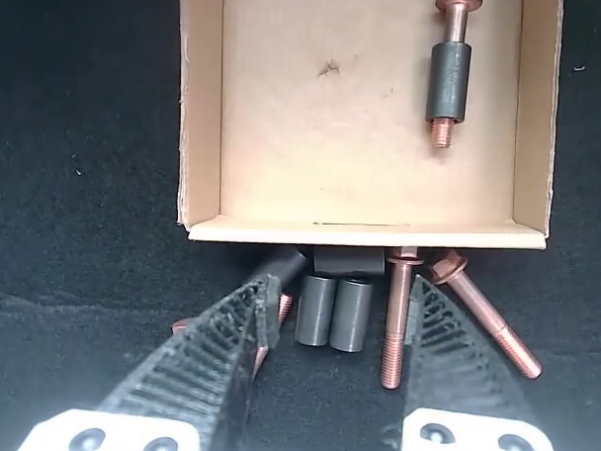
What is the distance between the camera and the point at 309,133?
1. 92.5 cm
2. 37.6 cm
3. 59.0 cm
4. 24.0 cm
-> 4
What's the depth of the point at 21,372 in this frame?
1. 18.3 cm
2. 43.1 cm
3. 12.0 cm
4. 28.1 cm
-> 4
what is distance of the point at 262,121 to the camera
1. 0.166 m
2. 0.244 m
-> 2
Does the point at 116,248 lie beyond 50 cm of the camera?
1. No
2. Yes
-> 1
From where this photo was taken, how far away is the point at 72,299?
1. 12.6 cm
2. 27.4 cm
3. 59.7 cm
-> 2
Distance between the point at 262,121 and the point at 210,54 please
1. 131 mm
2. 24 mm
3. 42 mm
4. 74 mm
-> 3
